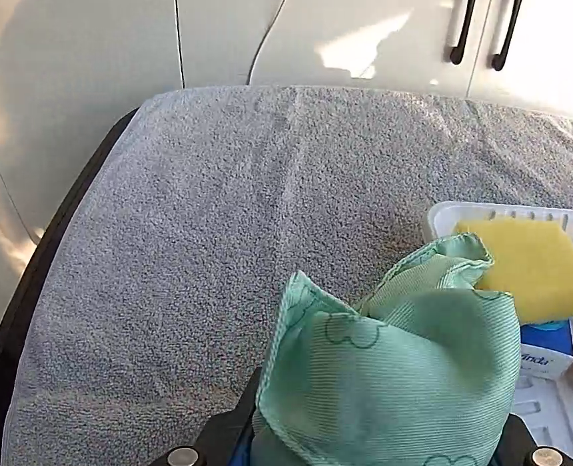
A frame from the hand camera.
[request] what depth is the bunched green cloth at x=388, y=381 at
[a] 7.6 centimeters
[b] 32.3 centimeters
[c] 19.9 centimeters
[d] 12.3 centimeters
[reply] a
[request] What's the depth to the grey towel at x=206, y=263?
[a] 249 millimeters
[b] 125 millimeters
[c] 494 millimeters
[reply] a
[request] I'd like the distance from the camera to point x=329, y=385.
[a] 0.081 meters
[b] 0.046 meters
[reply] a
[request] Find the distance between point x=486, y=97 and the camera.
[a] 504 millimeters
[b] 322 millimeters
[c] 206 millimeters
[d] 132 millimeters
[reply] a
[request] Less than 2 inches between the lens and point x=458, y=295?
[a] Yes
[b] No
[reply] b
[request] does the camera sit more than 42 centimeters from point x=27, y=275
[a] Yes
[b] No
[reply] b
